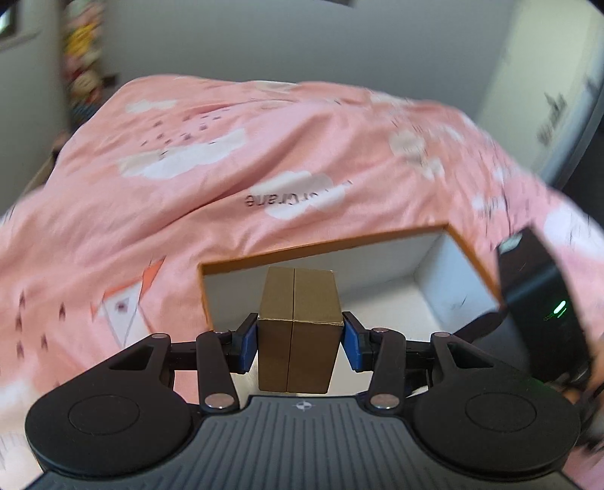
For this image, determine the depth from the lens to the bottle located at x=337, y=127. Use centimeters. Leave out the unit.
no bottle in view
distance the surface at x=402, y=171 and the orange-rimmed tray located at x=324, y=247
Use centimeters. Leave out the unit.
31.7
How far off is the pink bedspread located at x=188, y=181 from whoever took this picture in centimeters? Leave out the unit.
35.1
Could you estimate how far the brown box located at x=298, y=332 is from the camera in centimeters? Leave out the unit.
12.9
